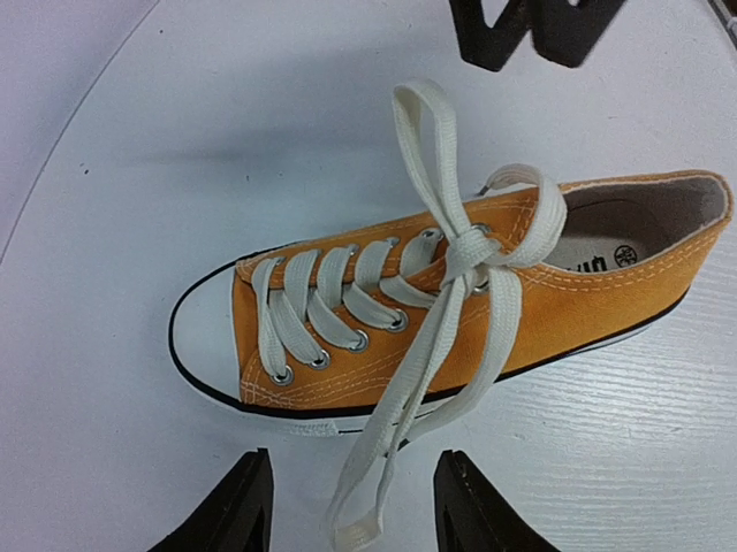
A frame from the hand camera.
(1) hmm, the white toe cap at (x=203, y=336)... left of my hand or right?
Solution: left
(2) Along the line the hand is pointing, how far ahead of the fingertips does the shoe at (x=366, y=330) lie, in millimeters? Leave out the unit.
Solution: 57
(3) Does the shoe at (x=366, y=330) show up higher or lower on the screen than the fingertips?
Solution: higher
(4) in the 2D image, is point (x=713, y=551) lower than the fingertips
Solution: yes
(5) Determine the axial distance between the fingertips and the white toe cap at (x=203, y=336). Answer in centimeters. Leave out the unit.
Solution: 7
